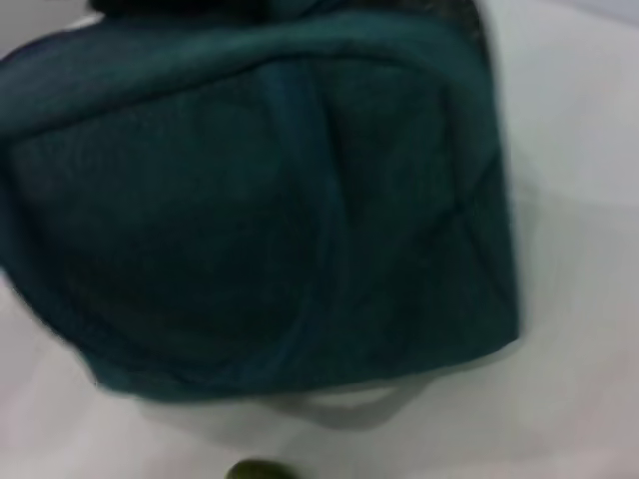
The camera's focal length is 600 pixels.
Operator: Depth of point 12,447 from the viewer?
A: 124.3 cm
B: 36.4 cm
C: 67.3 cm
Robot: B
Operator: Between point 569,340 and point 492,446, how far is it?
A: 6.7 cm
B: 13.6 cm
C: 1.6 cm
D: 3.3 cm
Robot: A
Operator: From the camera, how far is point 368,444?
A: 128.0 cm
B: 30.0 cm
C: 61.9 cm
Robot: B
